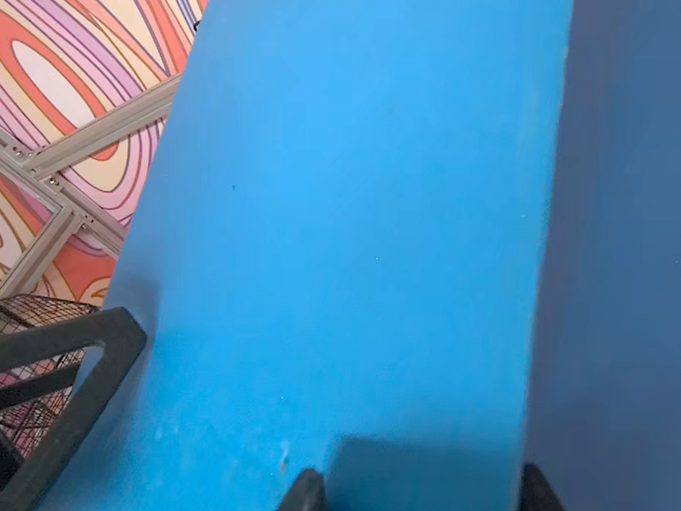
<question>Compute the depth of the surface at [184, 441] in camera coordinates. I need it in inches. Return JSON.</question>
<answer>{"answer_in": 6.3}</answer>
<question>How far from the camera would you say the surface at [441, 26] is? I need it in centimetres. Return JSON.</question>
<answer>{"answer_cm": 11.1}</answer>
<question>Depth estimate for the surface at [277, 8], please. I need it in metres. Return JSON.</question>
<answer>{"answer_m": 0.201}</answer>
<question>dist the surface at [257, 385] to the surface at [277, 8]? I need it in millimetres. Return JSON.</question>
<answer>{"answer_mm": 141}</answer>
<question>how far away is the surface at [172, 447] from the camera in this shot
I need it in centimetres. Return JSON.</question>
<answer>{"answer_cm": 16.4}</answer>
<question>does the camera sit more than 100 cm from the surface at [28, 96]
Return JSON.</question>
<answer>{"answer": false}</answer>
